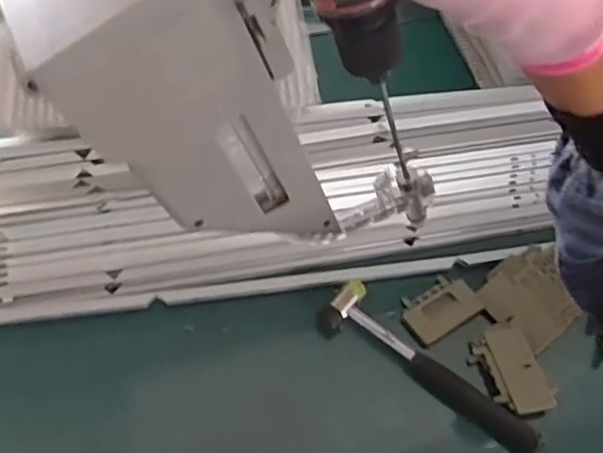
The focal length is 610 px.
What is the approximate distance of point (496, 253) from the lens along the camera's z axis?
681mm

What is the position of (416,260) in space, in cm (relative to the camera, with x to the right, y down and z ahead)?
(13.1, 3.9, 70.9)

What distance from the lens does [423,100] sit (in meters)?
0.713

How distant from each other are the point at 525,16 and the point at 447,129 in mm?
503

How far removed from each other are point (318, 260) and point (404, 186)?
14.54 inches

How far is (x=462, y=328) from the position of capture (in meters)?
0.652

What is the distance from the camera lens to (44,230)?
628mm

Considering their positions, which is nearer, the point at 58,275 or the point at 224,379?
the point at 58,275

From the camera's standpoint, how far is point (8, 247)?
24.41 inches

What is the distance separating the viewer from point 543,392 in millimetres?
604

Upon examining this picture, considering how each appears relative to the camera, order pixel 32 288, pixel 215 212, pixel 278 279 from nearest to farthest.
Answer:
1. pixel 215 212
2. pixel 32 288
3. pixel 278 279

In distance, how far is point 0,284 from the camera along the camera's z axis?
2.012ft

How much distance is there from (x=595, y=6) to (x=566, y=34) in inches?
0.45

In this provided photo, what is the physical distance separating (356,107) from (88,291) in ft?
1.219

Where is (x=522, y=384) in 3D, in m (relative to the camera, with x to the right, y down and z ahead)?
(0.215, 0.154, 0.609)

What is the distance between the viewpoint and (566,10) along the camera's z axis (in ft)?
0.670

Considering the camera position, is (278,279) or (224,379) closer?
(278,279)

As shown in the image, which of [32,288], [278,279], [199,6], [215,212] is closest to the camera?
[199,6]

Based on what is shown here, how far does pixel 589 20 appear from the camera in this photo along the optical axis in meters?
0.206

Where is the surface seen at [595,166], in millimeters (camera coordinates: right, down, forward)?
(131, -27, 280)

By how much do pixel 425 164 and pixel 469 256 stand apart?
0.369 ft

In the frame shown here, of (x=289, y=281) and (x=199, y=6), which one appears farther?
(x=289, y=281)

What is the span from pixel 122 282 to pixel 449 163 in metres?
0.377
